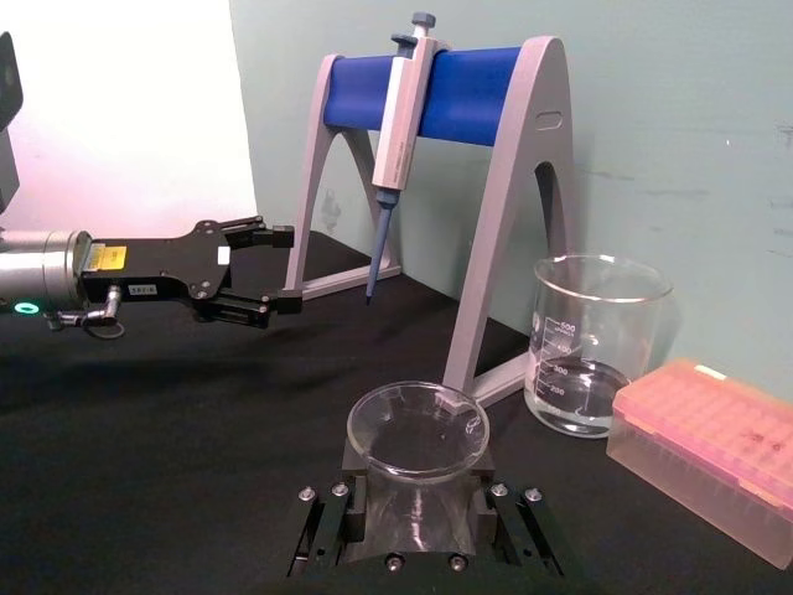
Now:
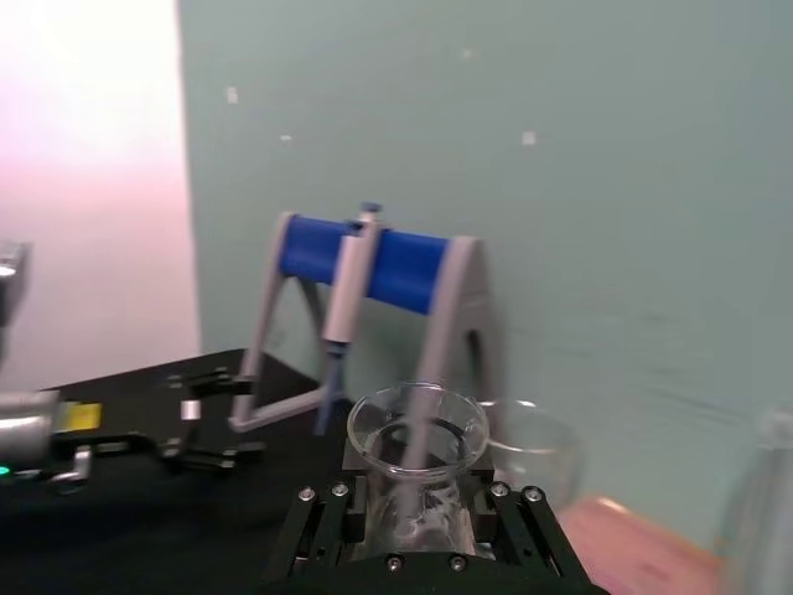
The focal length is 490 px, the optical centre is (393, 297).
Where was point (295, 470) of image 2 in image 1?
[346, 337]
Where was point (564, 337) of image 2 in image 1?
[663, 175]
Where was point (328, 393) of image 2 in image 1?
[378, 254]
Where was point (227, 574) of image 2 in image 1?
[271, 427]
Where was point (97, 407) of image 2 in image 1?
[125, 248]
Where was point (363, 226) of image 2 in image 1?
[414, 43]
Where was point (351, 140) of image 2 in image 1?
out of view
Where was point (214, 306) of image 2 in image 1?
[270, 190]
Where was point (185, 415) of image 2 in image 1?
[219, 261]
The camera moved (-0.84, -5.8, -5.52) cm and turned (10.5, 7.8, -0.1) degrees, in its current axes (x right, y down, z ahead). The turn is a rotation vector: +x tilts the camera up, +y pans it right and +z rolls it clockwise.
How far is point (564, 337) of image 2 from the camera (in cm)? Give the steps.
Same point in image 1: (663, 175)
Lens distortion: small
Without the rotation = (663, 175) rotated by (-10.5, -7.8, 0.1) degrees = (576, 272)
Shift in y = 272 - 337 = -65 px
Pixels from centre = 272 - 297 = -25 px
Depth = (focal length * move down - pixels from centre * move ahead) / shift = (490 * (-5.8) - (-25) * (-5.52)) / (-65) = (-2842 - 138) / (-65) = -2980 / (-65) = 45.8 cm
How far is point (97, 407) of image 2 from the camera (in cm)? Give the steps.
Same point in image 1: (125, 248)
Lens distortion: small
Without the rotation = (125, 248) rotated by (-10.5, -7.8, 0.1) degrees = (31, 337)
Shift in y = 337 - 407 = -70 px
Pixels from centre = 337 - 297 = 40 px
Depth = (focal length * move down - pixels from centre * move ahead) / shift = (490 * (-5.8) - 40 * (-5.52)) / (-70) = (-2842 - (-220.8)) / (-70) = -2621.2 / (-70) = 37.4 cm
